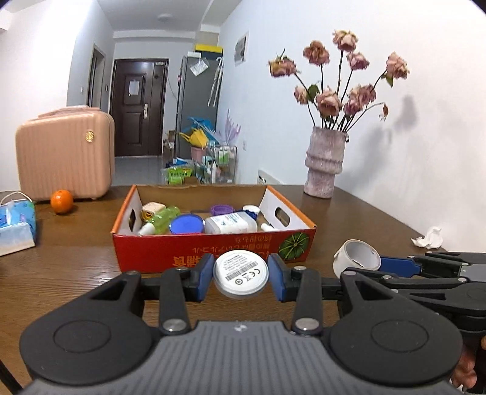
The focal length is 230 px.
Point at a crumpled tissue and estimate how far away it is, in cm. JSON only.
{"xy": [428, 238], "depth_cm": 47.0}
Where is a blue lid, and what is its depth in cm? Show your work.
Location: (186, 225)
Edge pixels: (169, 224), (203, 222)
Span in pixels = √((203 − 169)² + (224 − 222)²) = 34 px
Real span ≈ 6.8 cm
Depth = focal length × real span ÷ span in pixels = 230 × 6.8 ÷ 34 = 46.0 cm
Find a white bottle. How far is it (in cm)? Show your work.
Location: (230, 224)
Edge pixels: (205, 225), (255, 221)
Span in pixels = √((255 − 205)² + (225 − 221)²) = 50 px
Real span ≈ 9.6 cm
Depth = focal length × real span ÷ span in pixels = 230 × 9.6 ÷ 50 = 44.2 cm
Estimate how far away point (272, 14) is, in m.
1.373
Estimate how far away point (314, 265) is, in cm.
39.1
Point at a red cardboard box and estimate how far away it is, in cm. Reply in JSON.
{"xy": [157, 252], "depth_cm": 30.4}
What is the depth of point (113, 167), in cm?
59.1
